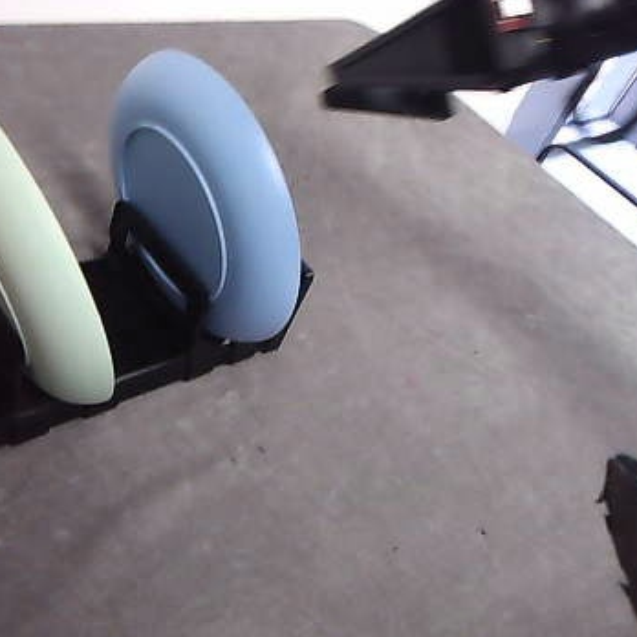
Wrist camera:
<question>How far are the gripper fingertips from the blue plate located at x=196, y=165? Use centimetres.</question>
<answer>37.2</answer>
